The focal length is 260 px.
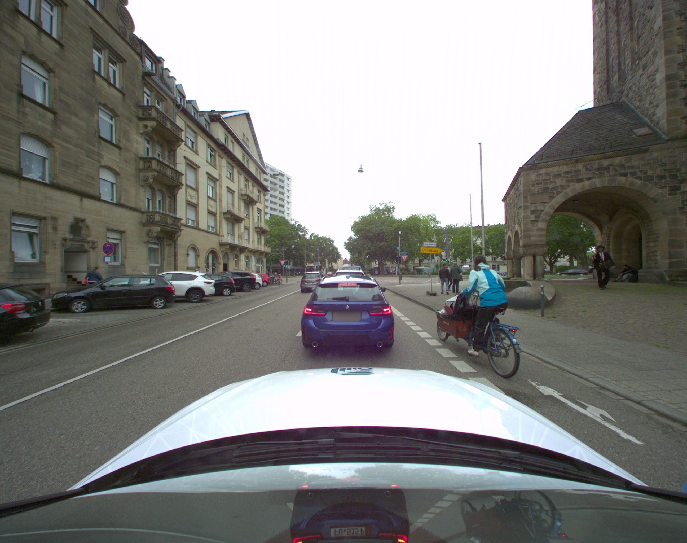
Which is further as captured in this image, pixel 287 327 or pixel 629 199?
pixel 629 199

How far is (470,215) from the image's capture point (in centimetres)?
2239

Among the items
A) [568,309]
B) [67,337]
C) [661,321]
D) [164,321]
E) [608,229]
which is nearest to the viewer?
[661,321]

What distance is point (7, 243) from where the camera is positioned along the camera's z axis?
10764 millimetres

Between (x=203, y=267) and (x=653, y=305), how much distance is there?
1156 inches

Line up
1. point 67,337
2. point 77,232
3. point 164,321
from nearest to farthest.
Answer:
point 67,337 < point 164,321 < point 77,232

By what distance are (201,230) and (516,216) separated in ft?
85.9

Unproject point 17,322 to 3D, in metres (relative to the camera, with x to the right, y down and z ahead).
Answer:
(-7.55, 1.18, 5.87)

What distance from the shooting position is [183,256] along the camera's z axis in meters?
22.2

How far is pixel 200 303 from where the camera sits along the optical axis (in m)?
13.6

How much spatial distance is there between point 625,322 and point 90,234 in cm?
2283

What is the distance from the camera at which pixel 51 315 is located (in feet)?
22.3

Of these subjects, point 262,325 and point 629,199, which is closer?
point 262,325

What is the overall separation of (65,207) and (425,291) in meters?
20.5

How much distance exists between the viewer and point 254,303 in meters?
13.4

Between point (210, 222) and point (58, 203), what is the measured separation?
575 inches

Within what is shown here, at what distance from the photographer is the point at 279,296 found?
672 inches

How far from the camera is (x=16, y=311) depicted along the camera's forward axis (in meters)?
5.81

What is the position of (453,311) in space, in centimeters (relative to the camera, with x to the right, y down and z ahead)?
(192, 74, 469)

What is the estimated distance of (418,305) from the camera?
1143 centimetres

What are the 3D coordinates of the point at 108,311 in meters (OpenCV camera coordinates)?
(-9.88, 1.68, 10.60)

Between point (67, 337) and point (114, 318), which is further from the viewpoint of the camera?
point (114, 318)

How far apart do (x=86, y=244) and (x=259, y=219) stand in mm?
28901
